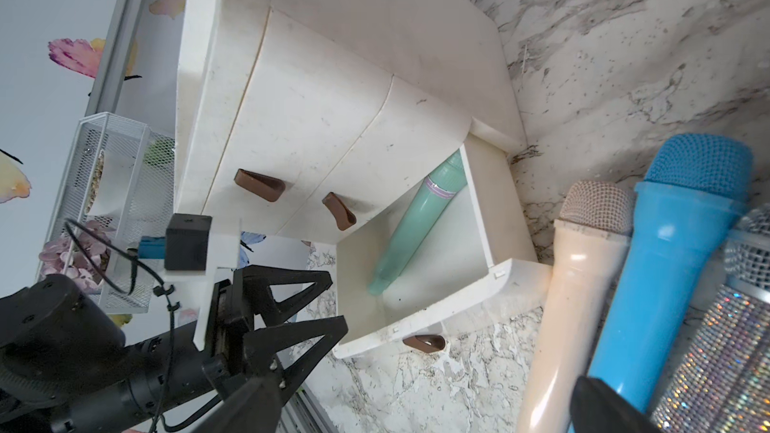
Question: Would the hand remain short of the peach microphone at pixel x=575, y=290 following a 21 centimeters forward move along its axis? (Y/N)
Answer: N

Question: The peach microphone at pixel x=575, y=290 left of the gripper? (Y/N)
Answer: N

